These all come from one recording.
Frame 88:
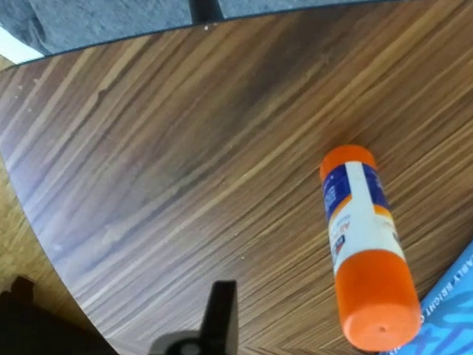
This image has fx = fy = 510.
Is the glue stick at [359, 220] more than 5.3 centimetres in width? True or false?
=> False
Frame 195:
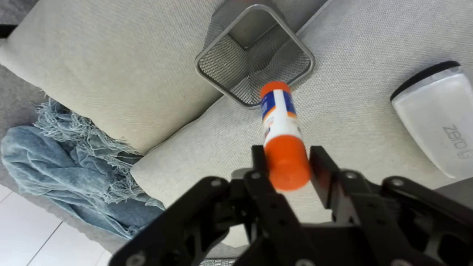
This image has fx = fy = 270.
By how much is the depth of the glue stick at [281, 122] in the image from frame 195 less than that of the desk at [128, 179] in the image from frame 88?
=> 6.9 centimetres
